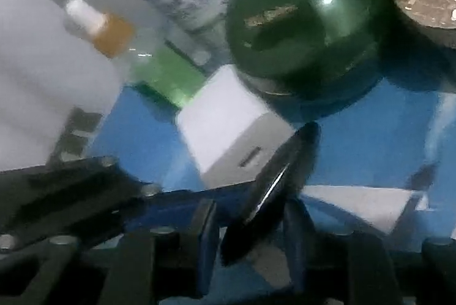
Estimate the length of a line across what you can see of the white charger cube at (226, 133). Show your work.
Actual span ≈ 4.1 cm
Edges: (195, 165), (260, 99)
Apparent span = √((260 - 195)² + (165 - 99)²) = 93 px
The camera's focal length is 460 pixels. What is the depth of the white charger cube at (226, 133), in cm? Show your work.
Depth = focal length × actual span / apparent span = 460 × 4.1 / 93 = 20.3 cm
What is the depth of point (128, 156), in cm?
29.8
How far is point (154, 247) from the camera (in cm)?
8.7
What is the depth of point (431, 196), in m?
0.15
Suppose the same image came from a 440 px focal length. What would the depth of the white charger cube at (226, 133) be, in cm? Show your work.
Depth = focal length × actual span / apparent span = 440 × 4.1 / 93 = 19.4 cm
